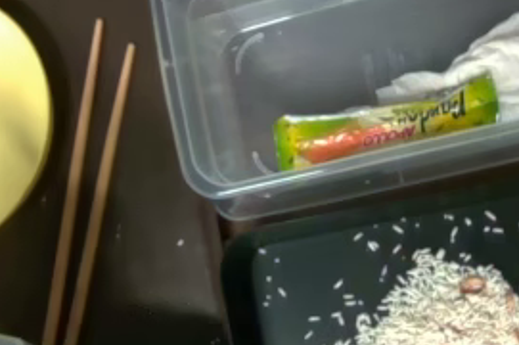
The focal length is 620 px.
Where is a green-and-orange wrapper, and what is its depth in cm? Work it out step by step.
Position in the image: (315, 138)
Endpoints: (276, 145), (496, 100)
Size in pixels = √((496 − 276)² + (145 − 100)²) = 225 px
Physical size ≈ 13.1 cm
Depth = focal length × physical size ÷ size in pixels = 620 × 13.1 ÷ 225 = 36.1 cm
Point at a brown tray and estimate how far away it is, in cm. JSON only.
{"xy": [152, 324], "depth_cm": 39.8}
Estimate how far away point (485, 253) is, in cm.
37.6
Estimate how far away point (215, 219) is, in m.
0.401
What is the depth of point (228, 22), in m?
0.403
